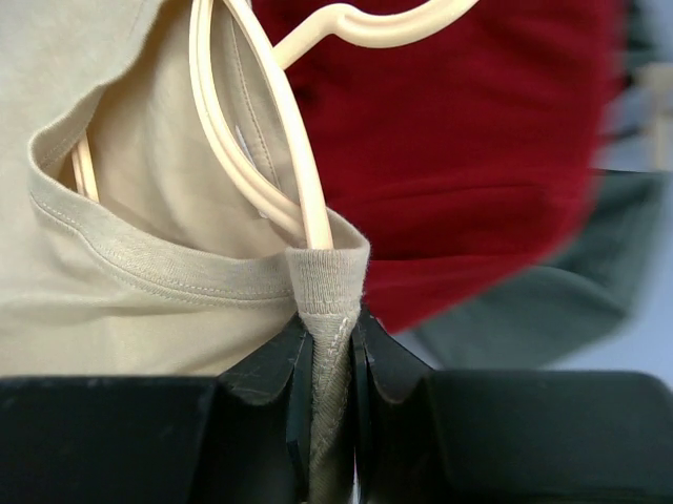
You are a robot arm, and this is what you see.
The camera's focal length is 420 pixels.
How far is the spot at (597, 96) from me, looking through this camera?
Answer: 24.7cm
Compared with the spot at (577, 344), is the spot at (502, 267) farther from the camera?
Answer: no
Tell me how far into the scene the spot at (608, 301) sits, measured from the camera.
Answer: 33.1cm
How far does the spot at (166, 24) lie from the point of view of this shot?
Answer: 19.1cm
Need depth of the spot at (113, 256) from the camera.
Answer: 17.0cm
Please report the distance between the lens and the spot at (366, 389).
Answer: 8.2cm
The spot at (366, 389) is how far from the spot at (113, 256)?
Answer: 13.3cm
